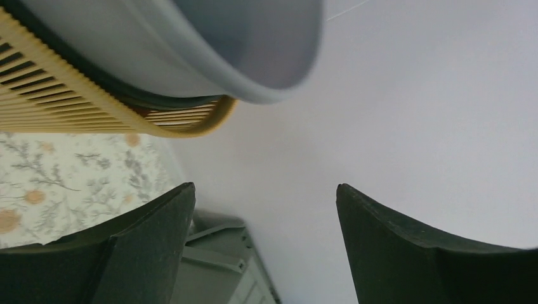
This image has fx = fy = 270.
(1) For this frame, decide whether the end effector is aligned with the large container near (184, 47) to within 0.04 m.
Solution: No.
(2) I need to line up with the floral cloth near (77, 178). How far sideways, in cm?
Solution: Left 28.6 cm.
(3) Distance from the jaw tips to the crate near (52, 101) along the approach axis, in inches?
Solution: 2.6 in.
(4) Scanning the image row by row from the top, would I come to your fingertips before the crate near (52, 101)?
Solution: No.
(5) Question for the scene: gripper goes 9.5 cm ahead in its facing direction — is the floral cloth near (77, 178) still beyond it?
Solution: Yes.
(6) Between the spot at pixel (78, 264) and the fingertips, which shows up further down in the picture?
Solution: The spot at pixel (78, 264).
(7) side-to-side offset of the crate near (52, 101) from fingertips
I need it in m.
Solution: Left 0.148 m.
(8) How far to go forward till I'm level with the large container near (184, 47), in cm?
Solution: 1.8 cm.
